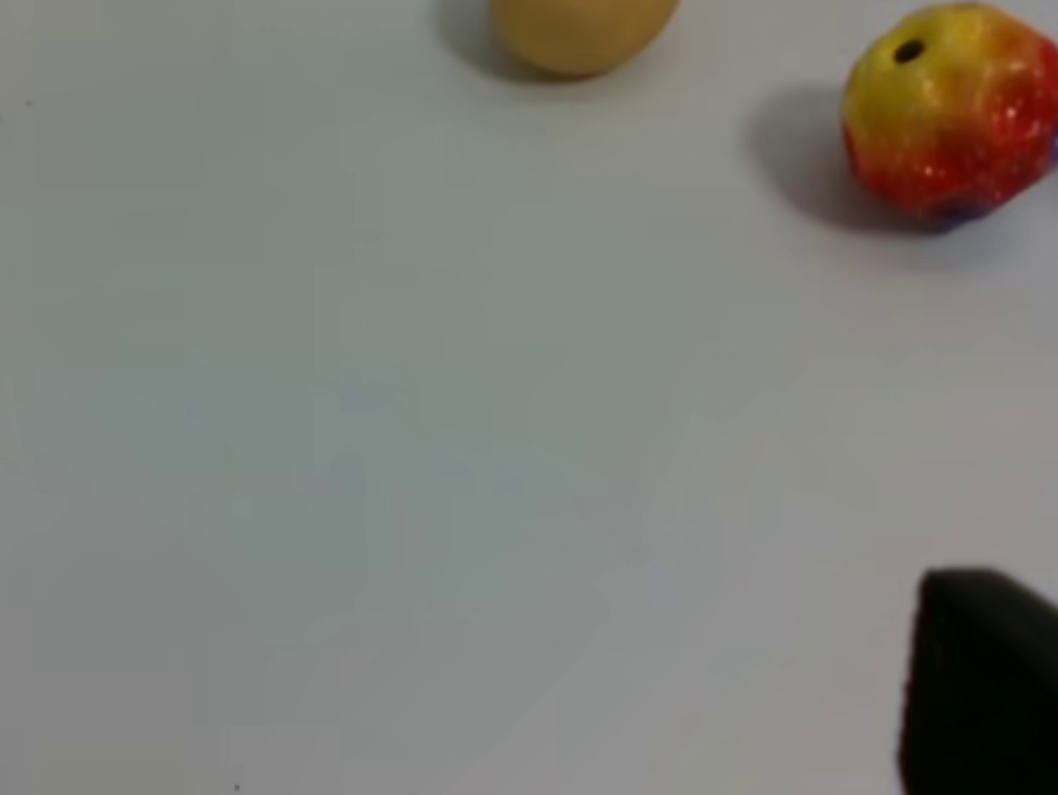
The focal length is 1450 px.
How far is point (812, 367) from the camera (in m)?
0.453
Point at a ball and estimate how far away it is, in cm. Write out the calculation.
Location: (961, 116)
Endpoints: (957, 3), (957, 221)
Size in the image = 221 - 3 = 218 px
Actual size ≈ 6.7 cm
Distance from the camera = focal length * actual size / size in the image = 1450 * 6.7 / 218 = 44.6 cm
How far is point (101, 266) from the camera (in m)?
0.482
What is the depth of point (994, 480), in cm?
42.7
